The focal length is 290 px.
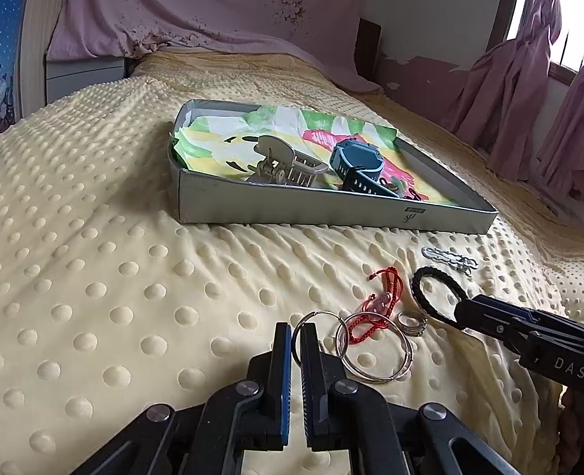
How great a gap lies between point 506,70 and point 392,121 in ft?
1.89

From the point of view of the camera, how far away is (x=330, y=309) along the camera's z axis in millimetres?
161

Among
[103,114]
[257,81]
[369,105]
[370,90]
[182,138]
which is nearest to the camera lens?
[182,138]

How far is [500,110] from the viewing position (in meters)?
0.85

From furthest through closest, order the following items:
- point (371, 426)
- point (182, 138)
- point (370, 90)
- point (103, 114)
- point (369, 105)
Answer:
point (370, 90), point (369, 105), point (103, 114), point (182, 138), point (371, 426)

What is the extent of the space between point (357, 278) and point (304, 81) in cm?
100.6

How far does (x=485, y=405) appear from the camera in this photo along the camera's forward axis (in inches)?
4.62

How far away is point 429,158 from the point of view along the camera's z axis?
40.3 centimetres

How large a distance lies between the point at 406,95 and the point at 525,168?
904mm

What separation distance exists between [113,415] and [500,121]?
1.34 m

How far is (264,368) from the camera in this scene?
8.9cm

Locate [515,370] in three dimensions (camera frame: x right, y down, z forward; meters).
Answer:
(0.153, 0.087, 0.135)

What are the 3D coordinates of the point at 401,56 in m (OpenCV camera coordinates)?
(0.683, -1.166, 1.463)

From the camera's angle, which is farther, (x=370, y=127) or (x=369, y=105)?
(x=369, y=105)

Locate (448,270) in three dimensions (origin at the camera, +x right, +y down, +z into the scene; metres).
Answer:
(0.131, 0.026, 0.215)

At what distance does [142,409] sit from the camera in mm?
83

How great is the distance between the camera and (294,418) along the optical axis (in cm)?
10.6

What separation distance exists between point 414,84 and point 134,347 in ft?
5.87

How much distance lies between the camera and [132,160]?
226 mm

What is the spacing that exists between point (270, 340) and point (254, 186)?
9.1 centimetres

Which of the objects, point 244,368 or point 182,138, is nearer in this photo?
point 244,368

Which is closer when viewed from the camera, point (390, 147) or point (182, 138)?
point (182, 138)

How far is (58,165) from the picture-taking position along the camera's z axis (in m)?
0.19
